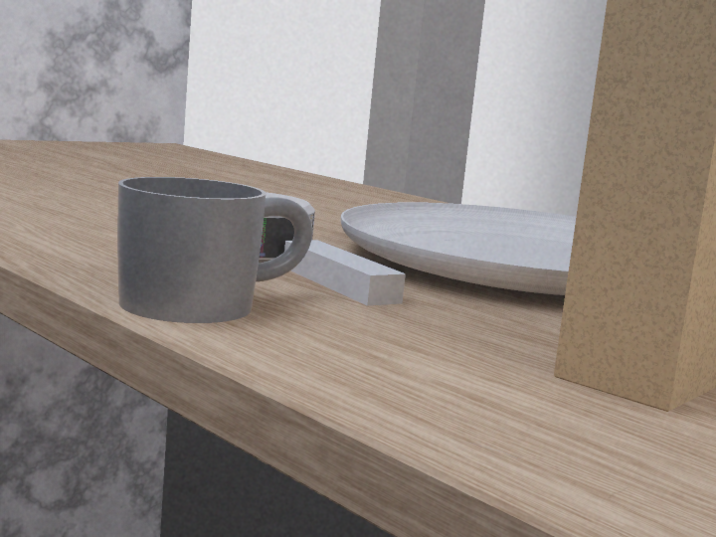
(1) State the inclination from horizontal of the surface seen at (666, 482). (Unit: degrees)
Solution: about 0°
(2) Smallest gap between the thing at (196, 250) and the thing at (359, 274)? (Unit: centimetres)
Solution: about 2.6 cm
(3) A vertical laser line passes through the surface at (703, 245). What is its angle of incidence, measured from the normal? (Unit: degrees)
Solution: about 90°
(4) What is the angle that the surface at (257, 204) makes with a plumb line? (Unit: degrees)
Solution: about 1°
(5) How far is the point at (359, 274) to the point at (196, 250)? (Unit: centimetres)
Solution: about 11.1 cm
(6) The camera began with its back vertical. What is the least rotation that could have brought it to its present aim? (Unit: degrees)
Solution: about 12°
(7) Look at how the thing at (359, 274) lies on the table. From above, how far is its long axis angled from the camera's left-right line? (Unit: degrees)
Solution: about 57°
